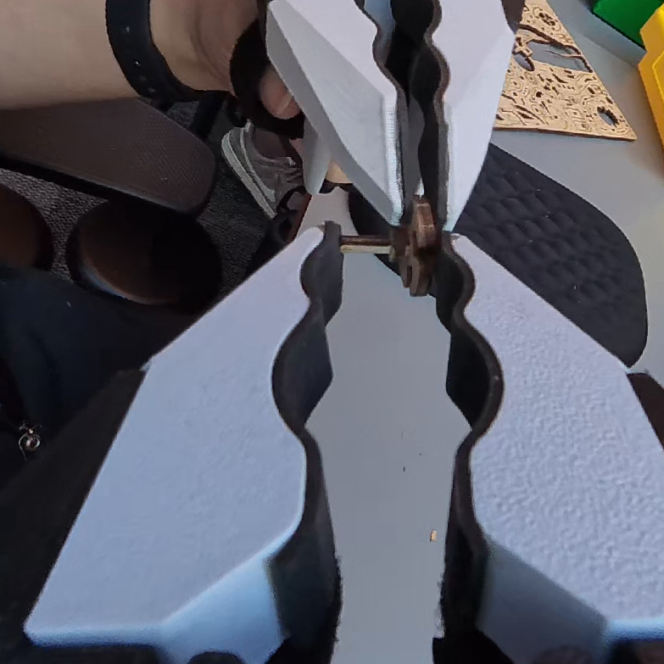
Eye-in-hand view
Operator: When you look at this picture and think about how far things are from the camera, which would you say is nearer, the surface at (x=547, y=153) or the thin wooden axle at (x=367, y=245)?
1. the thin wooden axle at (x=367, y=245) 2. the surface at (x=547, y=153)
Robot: 1
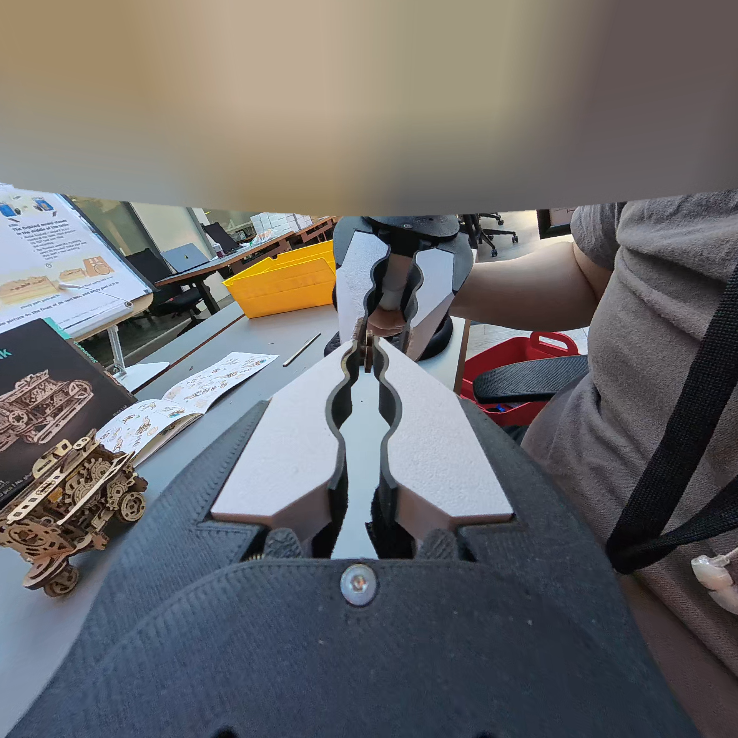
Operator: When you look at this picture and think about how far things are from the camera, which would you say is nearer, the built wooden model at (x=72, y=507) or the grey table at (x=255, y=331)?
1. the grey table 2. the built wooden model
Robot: 2
